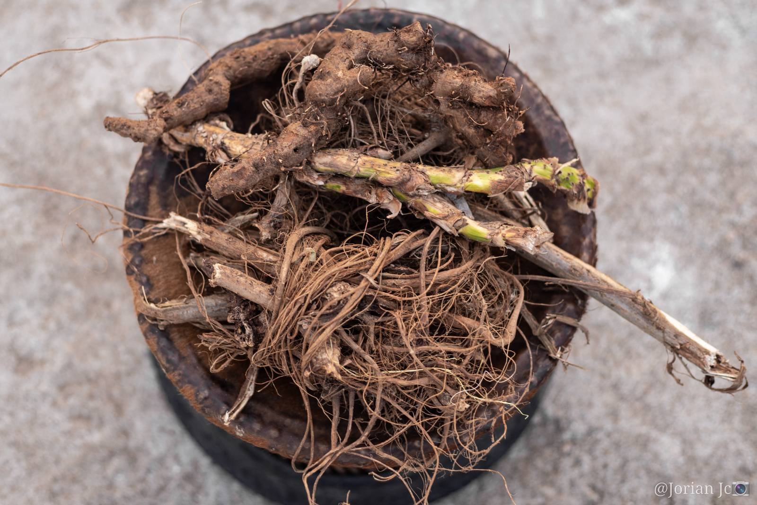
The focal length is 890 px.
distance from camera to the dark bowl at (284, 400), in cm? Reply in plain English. Approximately 41.0 cm.
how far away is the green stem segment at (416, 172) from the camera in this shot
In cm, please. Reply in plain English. Roughly 38.2 cm.
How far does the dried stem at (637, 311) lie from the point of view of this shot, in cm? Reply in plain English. The depth is 40.6 cm.
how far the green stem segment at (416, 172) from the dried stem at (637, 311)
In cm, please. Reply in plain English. That's roughly 12.1 cm.
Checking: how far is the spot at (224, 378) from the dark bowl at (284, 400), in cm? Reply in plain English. About 2.9 cm.
